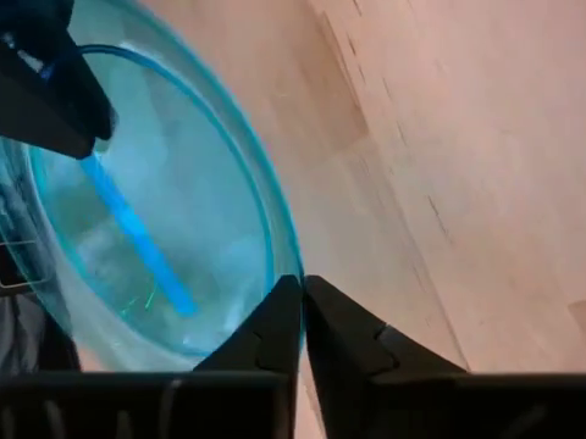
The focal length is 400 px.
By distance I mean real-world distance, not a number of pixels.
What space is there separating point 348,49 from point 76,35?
132mm

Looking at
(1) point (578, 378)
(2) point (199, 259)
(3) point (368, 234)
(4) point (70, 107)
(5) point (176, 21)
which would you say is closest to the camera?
(1) point (578, 378)

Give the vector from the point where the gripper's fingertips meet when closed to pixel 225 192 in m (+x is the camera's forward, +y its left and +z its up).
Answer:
(0.038, 0.030, 0.030)

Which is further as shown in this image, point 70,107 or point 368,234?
point 368,234

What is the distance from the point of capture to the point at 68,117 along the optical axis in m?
0.126

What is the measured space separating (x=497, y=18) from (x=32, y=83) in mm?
184

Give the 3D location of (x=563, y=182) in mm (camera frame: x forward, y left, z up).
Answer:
(165, -109, 15)

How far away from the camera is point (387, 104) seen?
0.201 metres

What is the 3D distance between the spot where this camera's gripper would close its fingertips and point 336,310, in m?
0.027

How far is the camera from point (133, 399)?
3.3cm

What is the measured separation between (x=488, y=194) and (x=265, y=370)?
0.155 m

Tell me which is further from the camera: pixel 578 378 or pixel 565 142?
pixel 565 142

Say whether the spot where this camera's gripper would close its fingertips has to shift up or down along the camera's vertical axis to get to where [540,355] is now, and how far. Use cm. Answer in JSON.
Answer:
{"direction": "down", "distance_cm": 3.8}

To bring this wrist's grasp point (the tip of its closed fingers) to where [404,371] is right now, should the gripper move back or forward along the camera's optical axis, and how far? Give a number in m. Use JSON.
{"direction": "back", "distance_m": 0.051}

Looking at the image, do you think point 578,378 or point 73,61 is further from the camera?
point 73,61

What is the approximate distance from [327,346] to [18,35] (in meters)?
0.138

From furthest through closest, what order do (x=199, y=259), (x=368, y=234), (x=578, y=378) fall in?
(x=368, y=234), (x=199, y=259), (x=578, y=378)

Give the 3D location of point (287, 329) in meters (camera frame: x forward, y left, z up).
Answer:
(0.072, 0.001, -0.020)

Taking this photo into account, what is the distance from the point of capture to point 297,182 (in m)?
0.229

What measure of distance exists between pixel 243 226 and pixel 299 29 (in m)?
0.137

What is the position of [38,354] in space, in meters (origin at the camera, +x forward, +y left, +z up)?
(0.775, 0.526, -0.279)

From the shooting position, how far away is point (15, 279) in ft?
1.138

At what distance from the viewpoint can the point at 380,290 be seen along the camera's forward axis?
0.205 metres

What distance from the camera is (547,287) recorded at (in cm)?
16.9

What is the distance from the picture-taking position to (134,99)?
0.473 feet

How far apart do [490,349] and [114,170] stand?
180 millimetres

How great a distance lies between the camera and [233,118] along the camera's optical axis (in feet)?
0.482
